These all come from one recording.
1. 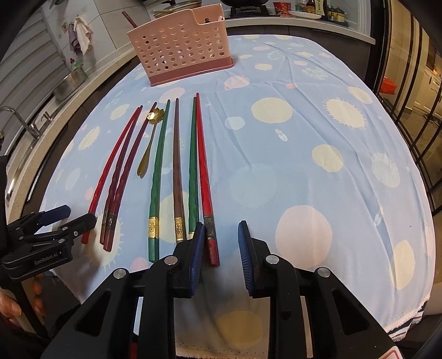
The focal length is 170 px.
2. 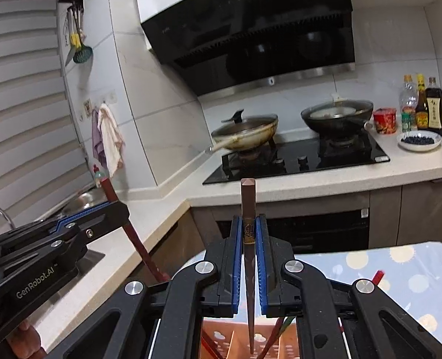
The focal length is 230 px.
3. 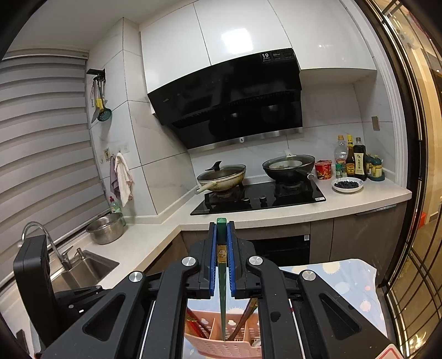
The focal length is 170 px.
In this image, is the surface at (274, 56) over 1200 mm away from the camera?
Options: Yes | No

No

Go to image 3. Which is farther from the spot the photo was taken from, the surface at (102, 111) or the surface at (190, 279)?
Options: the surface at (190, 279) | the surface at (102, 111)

the surface at (102, 111)

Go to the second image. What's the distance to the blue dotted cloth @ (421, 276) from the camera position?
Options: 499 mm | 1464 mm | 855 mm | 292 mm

292 mm

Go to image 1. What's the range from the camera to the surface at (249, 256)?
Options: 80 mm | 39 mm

80 mm

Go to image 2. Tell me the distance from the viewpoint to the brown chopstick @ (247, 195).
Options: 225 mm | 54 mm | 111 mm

111 mm

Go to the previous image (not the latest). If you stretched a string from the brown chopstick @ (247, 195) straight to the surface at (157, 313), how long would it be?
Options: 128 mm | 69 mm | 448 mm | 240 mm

69 mm

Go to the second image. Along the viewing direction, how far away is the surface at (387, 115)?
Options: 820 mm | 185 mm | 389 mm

820 mm

